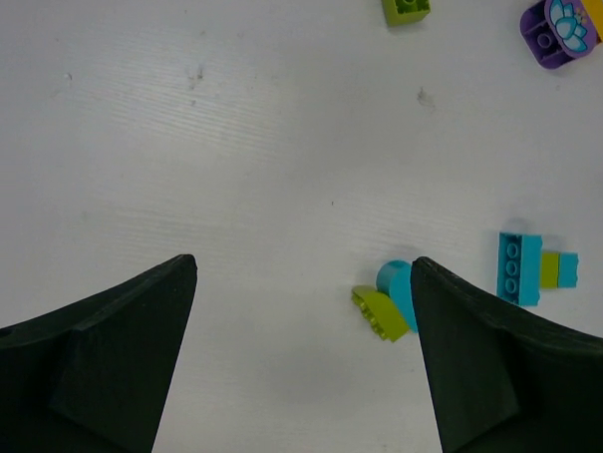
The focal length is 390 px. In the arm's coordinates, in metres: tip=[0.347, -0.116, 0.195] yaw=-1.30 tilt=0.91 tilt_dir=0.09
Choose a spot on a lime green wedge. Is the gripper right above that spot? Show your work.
Lime green wedge: at (379, 313)
Going straight down, the gripper lands at: (260, 241)
Gap right in the image ≈ 0.091 m
Gap up in the image ≈ -0.056 m
Image right, in the arm's axes = (cos(yaw), sin(yaw)) = (cos(-1.30), sin(-1.30)) = (0.267, -0.964)
Image up, in the arm's axes = (-sin(yaw), cos(yaw)) = (0.964, 0.267)
Move = gap right · image right + gap up · image up = 0.091 · (0.267, -0.964) + (-0.056) · (0.964, 0.267) = (-0.030, -0.103) m
Target = tip + move = (0.347, -0.116) + (-0.030, -0.103) = (0.317, -0.219) m
Distance to move = √((-0.030)² + (-0.103)²) = 0.107 m
Lined up (within 0.02 m)? 0.107 ≥ 0.02, so no
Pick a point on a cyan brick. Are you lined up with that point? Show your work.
Cyan brick: at (519, 267)
Going straight down, the gripper lands at: (260, 241)
Gap right in the image ≈ 0.223 m
Gap up in the image ≈ -0.023 m
Image right, in the arm's axes = (cos(yaw), sin(yaw)) = (cos(-1.30), sin(-1.30)) = (0.267, -0.964)
Image up, in the arm's axes = (-sin(yaw), cos(yaw)) = (0.964, 0.267)
Move = gap right · image right + gap up · image up = 0.223 · (0.267, -0.964) + (-0.023) · (0.964, 0.267) = (0.037, -0.221) m
Target = tip + move = (0.347, -0.116) + (0.037, -0.221) = (0.384, -0.337) m
Distance to move = √(0.037² + (-0.221)²) = 0.224 m
Lined up (within 0.02 m)? 0.224 ≥ 0.02, so no
